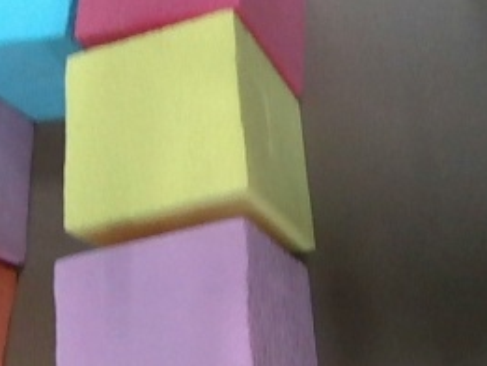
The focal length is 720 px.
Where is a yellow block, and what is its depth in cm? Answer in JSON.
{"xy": [185, 137], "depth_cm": 20.8}
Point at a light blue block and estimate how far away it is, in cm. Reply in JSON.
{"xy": [2, 12], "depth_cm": 25.1}
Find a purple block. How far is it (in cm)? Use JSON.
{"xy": [185, 344], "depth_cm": 19.1}
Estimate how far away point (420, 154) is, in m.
0.255
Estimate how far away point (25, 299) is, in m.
0.285
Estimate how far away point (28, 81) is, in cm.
27.3
